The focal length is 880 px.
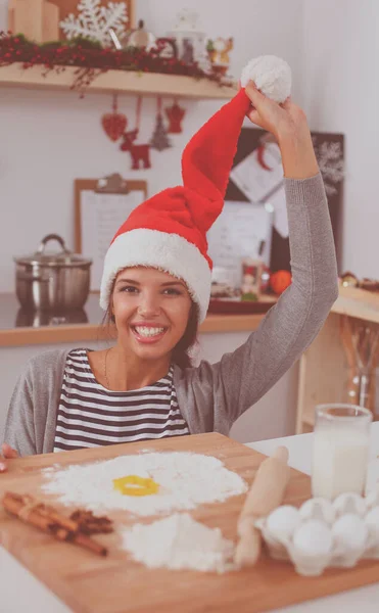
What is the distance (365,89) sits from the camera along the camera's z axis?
3199 mm

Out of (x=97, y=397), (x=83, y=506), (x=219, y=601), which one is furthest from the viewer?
(x=97, y=397)

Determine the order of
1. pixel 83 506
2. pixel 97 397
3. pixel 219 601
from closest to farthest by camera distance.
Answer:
1. pixel 219 601
2. pixel 83 506
3. pixel 97 397

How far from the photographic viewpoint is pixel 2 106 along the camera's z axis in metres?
3.02

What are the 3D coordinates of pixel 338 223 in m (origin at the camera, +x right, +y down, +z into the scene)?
(0.57, -0.32, 3.37)

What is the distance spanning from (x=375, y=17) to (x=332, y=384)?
1316 millimetres

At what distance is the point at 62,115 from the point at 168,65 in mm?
435

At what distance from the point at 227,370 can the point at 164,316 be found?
167 millimetres

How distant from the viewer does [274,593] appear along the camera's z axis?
2.59 feet

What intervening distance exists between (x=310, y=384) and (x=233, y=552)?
6.68 ft

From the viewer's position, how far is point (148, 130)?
10.7ft

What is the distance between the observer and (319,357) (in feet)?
9.43

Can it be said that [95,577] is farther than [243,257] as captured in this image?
No

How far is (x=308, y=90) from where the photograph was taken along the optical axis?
3.47 meters

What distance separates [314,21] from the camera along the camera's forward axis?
3.42 m

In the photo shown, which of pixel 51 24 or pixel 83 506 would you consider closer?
pixel 83 506

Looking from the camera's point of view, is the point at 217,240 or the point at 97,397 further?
the point at 217,240

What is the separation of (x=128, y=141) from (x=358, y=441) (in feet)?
7.78

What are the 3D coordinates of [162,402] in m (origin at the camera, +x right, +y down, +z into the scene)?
(-0.04, 0.16, 1.45)

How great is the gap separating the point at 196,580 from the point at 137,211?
872mm

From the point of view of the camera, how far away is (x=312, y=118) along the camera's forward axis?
3471 millimetres

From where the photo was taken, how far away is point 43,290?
2.72 metres

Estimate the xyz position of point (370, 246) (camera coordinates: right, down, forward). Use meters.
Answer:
(0.66, -0.22, 3.22)
